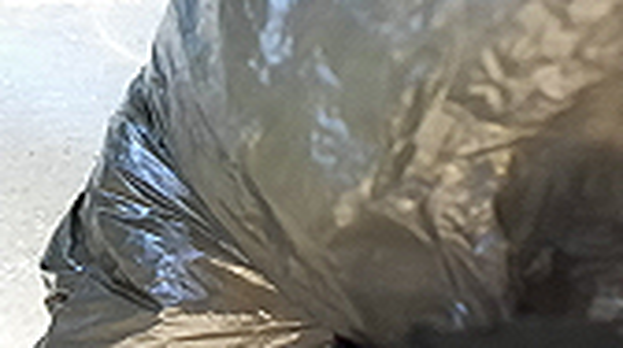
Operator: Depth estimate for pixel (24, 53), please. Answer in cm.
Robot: Roughly 52.4cm.
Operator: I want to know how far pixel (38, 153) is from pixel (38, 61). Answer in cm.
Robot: Roughly 15.3cm.
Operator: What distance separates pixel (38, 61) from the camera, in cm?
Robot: Roughly 52.7cm.
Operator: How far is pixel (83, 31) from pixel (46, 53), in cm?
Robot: Roughly 6.6cm.
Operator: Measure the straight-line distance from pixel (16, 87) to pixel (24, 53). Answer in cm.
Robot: Roughly 5.6cm.
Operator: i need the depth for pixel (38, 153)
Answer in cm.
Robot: Roughly 49.5cm.
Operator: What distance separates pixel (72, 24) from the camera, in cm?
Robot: Roughly 54.8cm.
